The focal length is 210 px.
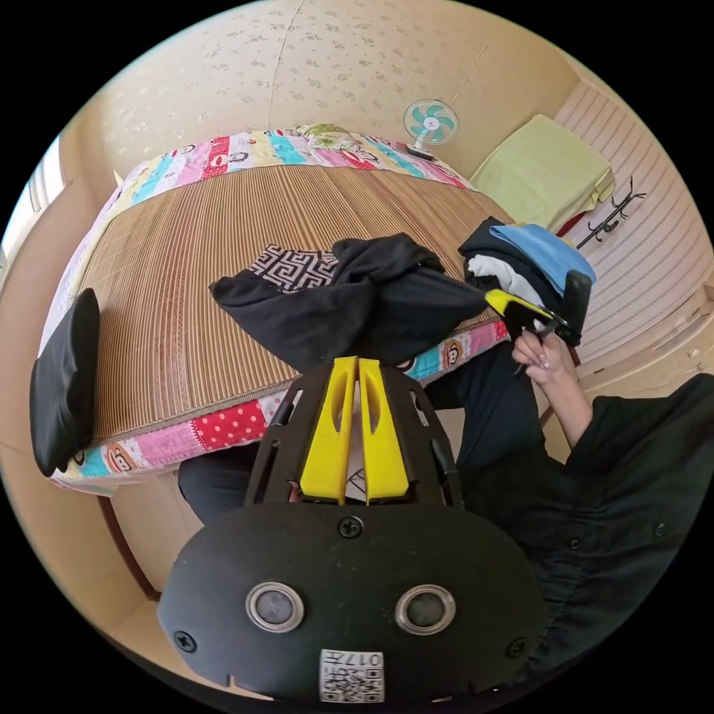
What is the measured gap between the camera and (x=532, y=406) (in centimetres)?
41.1

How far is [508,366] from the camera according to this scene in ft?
1.547

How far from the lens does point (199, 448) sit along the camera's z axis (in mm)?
251

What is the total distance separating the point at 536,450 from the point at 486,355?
275mm

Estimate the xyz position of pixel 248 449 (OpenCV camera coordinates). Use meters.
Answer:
(-0.197, 0.150, 0.326)

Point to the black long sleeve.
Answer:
(349,301)

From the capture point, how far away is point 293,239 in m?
0.411

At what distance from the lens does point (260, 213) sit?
42.2 centimetres

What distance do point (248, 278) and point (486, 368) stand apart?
58.4 cm

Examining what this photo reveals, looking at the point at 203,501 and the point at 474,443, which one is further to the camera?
the point at 474,443

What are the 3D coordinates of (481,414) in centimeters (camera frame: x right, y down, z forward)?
(29.9, 12.3, 46.0)

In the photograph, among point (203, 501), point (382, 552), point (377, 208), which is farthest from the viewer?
point (377, 208)

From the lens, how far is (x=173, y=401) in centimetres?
24.3

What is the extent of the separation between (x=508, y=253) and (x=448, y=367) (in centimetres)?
35.5

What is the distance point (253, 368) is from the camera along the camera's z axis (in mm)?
290

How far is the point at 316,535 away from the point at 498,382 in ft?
1.830

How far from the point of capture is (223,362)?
0.926ft

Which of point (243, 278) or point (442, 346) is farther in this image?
point (442, 346)
